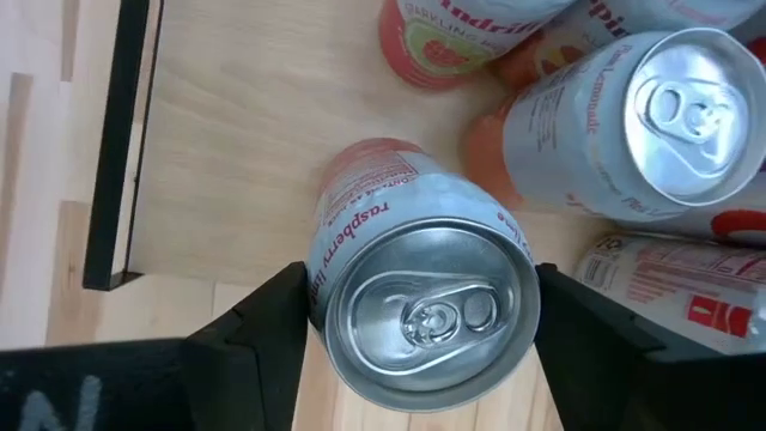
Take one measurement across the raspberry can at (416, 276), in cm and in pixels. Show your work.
Actual size ≈ 5.8 cm
Endpoints: (346, 383), (476, 186)
Apparent size = √((476 − 346)² + (383 − 186)²) = 236 px
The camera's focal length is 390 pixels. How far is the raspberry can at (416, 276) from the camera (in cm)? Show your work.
Distance from the camera = focal length × actual size / apparent size = 390 × 5.8 / 236 = 9.6 cm
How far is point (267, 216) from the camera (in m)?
0.22
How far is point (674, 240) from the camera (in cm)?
20.1
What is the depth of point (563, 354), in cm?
8.8
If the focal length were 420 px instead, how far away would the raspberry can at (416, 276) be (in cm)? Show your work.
Distance from the camera = focal length × actual size / apparent size = 420 × 5.8 / 236 = 10.3 cm
